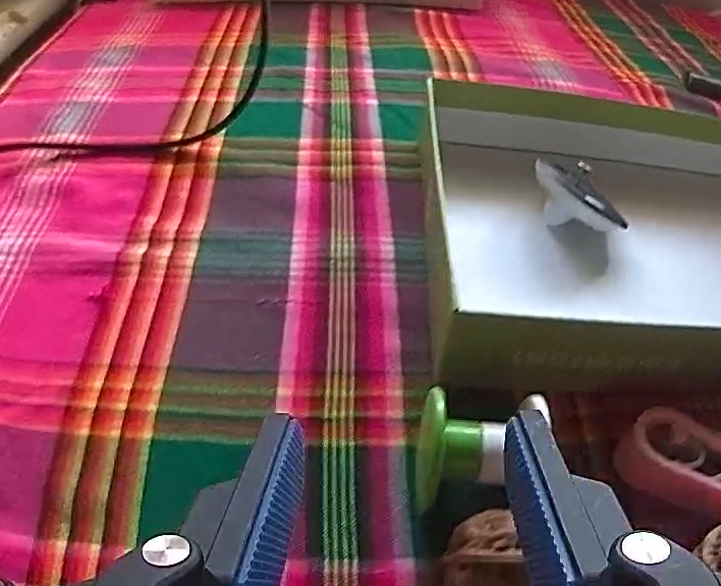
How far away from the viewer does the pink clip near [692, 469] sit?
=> 16.4 centimetres
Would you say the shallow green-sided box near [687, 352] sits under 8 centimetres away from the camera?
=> no
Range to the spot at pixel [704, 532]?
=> 16.1 centimetres
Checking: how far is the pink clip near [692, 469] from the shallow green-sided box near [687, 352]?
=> 3.7 centimetres
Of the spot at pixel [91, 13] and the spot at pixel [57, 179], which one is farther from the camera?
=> the spot at pixel [91, 13]
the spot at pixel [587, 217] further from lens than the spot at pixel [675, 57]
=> no
